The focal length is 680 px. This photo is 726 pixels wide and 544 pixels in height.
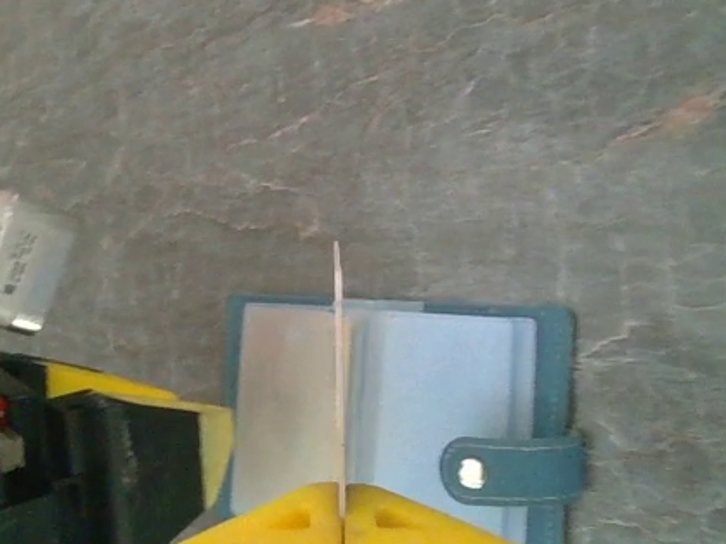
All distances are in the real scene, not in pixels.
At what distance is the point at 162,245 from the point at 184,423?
14.8 centimetres

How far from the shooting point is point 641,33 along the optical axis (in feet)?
0.77

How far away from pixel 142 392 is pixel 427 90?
0.17 meters

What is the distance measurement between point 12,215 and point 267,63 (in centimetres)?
17.0

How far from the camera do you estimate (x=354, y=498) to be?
0.279ft

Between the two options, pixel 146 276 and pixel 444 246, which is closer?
pixel 444 246

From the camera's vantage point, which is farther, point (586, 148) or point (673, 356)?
point (586, 148)

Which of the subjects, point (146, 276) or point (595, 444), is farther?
point (146, 276)

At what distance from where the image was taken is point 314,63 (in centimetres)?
31.6

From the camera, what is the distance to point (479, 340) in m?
0.25

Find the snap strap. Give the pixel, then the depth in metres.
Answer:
(473, 465), 0.223 metres

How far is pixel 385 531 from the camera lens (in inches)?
3.03

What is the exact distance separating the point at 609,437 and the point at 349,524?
17.3cm

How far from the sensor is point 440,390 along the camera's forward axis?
261mm

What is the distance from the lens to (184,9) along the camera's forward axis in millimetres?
374

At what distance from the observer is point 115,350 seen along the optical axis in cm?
37.7

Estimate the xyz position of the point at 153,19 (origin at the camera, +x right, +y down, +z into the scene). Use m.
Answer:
(-0.122, -0.147, 0.388)

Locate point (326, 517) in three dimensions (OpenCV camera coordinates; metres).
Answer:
(-0.004, 0.029, 0.081)
